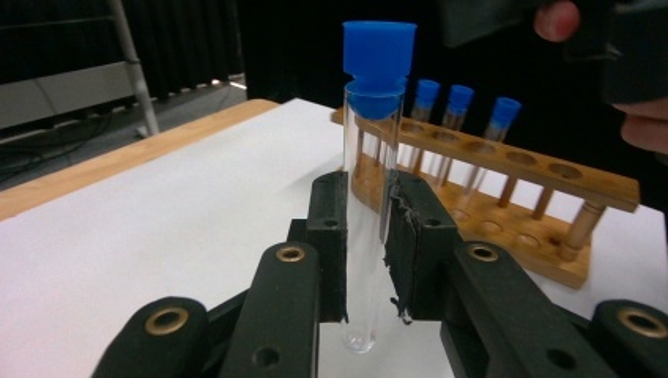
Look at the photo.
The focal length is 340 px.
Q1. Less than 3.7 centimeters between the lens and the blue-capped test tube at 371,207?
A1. no

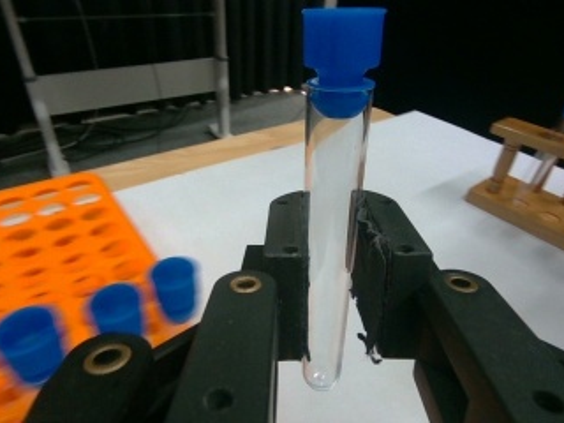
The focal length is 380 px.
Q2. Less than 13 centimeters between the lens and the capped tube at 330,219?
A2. yes

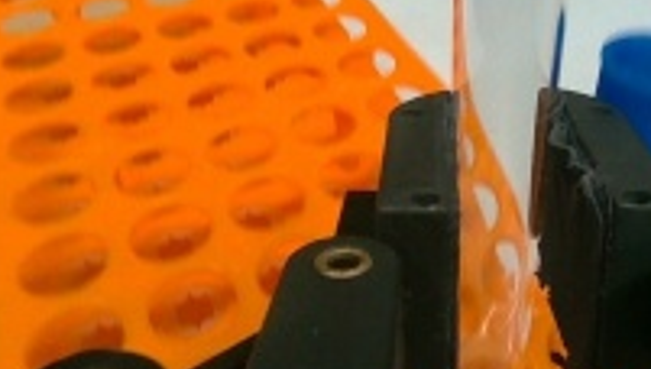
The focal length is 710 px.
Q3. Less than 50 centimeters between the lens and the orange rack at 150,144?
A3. yes

